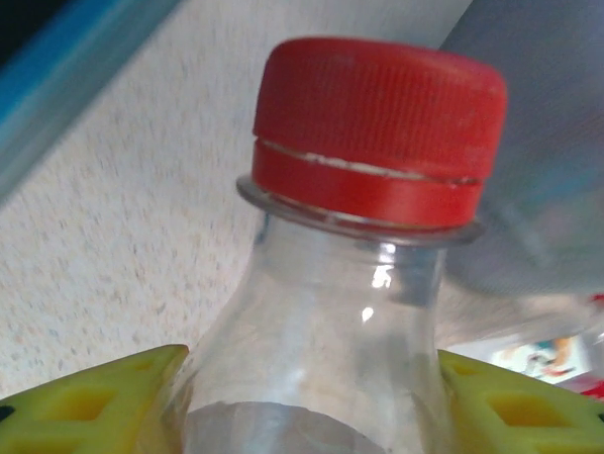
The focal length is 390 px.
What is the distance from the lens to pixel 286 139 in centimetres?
6.1

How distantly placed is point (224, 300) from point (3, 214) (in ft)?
0.538

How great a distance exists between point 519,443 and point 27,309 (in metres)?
0.293

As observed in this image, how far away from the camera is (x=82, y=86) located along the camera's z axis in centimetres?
30.4

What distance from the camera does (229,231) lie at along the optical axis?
0.302m

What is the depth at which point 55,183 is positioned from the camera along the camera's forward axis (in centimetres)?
28.0

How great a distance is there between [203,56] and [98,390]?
1.059ft

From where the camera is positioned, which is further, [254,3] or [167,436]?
[254,3]

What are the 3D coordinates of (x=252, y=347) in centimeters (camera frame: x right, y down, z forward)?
(-0.9, 2.1, 6.7)

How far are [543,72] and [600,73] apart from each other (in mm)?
26

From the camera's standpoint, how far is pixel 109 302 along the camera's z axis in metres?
0.269

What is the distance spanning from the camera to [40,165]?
281 millimetres

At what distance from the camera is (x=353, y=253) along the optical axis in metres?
0.062

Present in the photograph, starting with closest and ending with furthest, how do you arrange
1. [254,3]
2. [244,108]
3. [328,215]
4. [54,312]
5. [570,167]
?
[328,215] < [570,167] < [54,312] < [244,108] < [254,3]

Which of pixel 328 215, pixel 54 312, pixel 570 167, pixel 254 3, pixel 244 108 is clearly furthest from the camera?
pixel 254 3

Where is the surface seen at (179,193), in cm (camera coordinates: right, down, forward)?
(-9.4, -2.6, 30.0)

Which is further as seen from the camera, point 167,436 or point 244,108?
point 244,108

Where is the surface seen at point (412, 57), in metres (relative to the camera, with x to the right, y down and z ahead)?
(0.015, -0.022, 0.052)

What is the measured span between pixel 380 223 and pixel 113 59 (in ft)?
1.103

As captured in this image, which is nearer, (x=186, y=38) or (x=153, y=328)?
(x=153, y=328)

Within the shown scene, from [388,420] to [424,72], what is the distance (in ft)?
0.169

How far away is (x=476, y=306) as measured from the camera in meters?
0.336

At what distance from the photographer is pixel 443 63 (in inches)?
2.03
